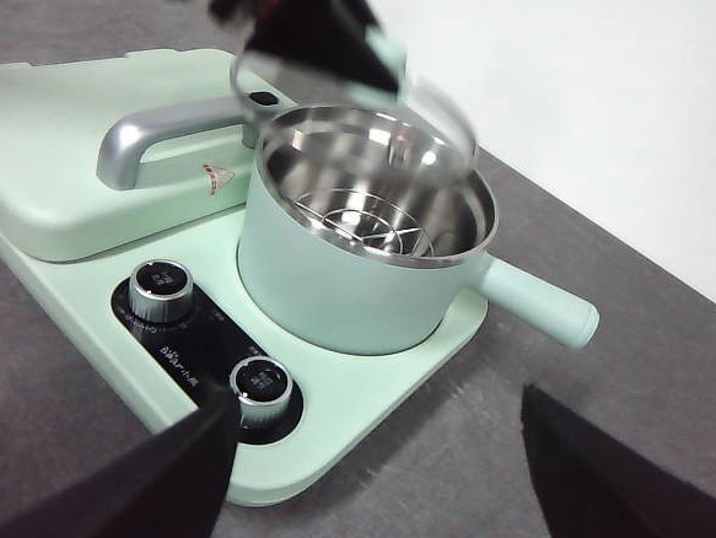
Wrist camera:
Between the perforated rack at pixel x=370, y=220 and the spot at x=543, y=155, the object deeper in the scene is the spot at x=543, y=155.
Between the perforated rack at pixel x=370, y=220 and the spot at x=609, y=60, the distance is 417 mm.
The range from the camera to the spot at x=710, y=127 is 590 mm.
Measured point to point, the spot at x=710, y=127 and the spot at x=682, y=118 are 30 mm apart.
